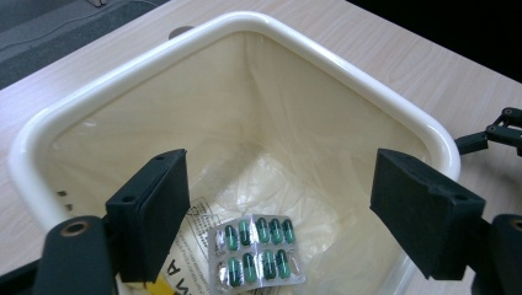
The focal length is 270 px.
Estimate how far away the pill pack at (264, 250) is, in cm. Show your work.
Actual size ≈ 7.4 cm
Opposite edges: (208, 258), (297, 246)
Apparent size = √((297 − 208)² + (258 − 246)²) = 90 px
Distance = focal length × actual size / apparent size = 270 × 7.4 / 90 = 22.2 cm
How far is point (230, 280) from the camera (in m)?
0.20
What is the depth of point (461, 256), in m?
0.07
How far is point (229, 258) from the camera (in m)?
0.21
